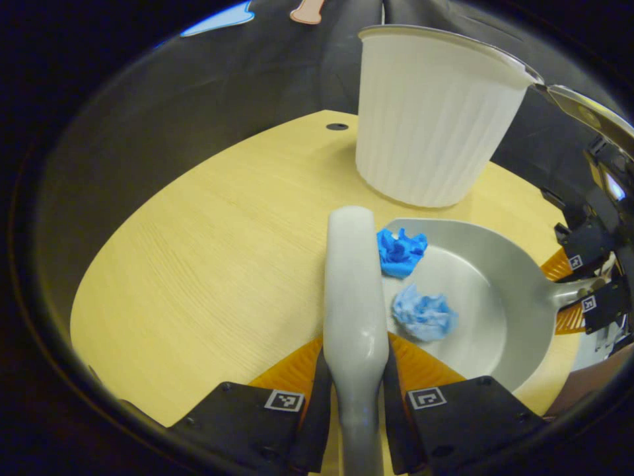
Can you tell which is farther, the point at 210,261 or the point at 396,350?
the point at 210,261

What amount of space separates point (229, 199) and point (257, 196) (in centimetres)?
4.9

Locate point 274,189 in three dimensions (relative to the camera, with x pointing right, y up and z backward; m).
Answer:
(-0.071, 0.088, -0.330)

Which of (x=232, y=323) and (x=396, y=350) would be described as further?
(x=232, y=323)

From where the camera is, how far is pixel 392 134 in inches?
8.04

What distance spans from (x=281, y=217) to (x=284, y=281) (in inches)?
4.20

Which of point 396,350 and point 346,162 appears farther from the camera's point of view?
point 346,162

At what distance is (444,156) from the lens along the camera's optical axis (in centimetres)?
19.2

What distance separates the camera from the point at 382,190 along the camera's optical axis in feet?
0.938

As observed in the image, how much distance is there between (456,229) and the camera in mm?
199

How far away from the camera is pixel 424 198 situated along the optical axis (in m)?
0.255

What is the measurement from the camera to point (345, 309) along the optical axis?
0.388 ft

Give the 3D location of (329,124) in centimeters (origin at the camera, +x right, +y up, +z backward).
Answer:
(2.3, 37.4, -53.4)

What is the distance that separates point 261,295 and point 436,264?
0.196 metres

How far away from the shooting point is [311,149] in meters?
0.423

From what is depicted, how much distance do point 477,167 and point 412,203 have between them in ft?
0.366

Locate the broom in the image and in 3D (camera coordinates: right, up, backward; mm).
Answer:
[353,284], at (22, -33, -127)

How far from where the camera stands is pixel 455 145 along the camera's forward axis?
6.82 inches
